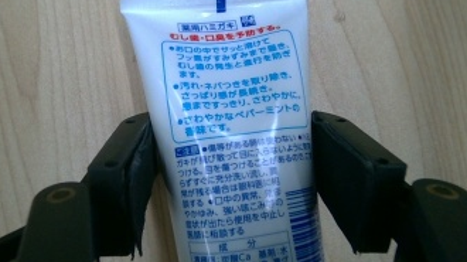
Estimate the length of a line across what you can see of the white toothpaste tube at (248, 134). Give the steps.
Physical size ≈ 4.1 cm
Edge pixels: (157, 140), (309, 131)
Size in pixels = √((309 − 157)² + (140 − 131)²) = 152 px
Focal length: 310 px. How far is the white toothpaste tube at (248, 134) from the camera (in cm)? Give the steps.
Distance = focal length × physical size ÷ size in pixels = 310 × 4.1 ÷ 152 = 8.4 cm
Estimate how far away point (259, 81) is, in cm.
8.0
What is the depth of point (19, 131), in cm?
10.6
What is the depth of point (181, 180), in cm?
7.9
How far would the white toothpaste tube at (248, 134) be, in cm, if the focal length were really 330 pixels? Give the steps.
Distance = focal length × physical size ÷ size in pixels = 330 × 4.1 ÷ 152 = 8.9 cm
